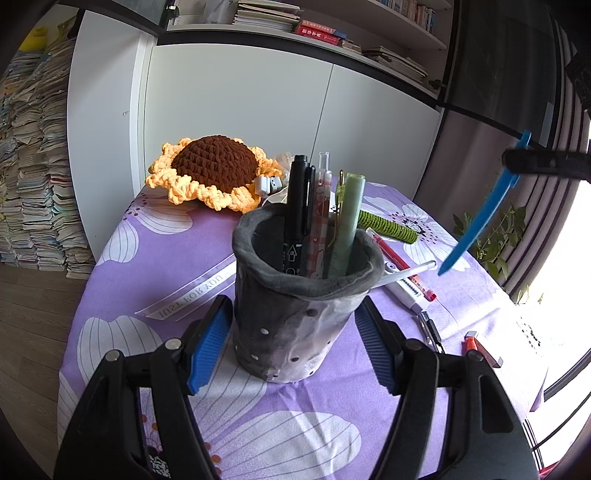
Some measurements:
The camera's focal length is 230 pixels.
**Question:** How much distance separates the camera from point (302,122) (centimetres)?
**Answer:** around 60.6 cm

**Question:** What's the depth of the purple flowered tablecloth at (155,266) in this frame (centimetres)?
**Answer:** around 18.9 cm

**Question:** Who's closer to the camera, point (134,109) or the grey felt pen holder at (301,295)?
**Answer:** the grey felt pen holder at (301,295)

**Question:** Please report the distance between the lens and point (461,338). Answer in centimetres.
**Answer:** around 18.4 cm

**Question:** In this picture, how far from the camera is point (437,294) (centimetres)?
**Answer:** around 24.2 cm

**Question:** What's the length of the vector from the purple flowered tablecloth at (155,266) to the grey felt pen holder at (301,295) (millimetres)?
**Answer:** around 178 mm

